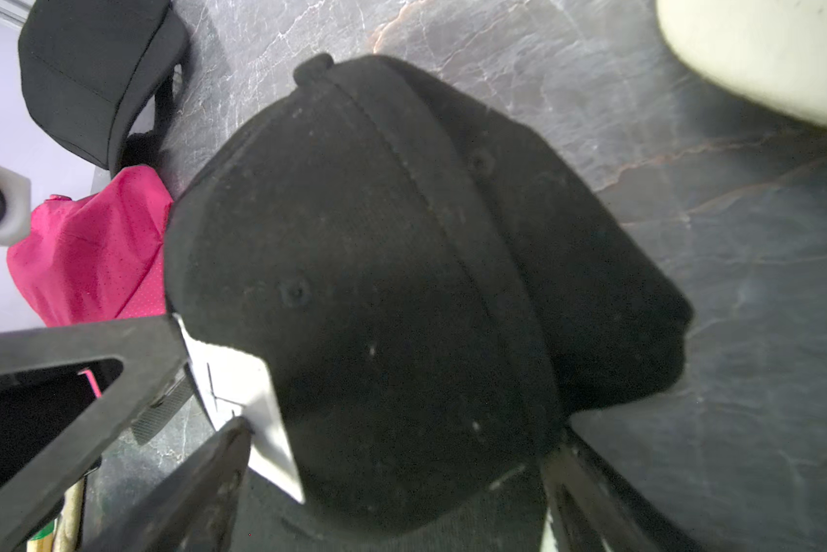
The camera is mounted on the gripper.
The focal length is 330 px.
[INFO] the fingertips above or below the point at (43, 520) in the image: above
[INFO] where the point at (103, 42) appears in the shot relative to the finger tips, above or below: above
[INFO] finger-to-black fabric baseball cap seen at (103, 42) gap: 39.6cm
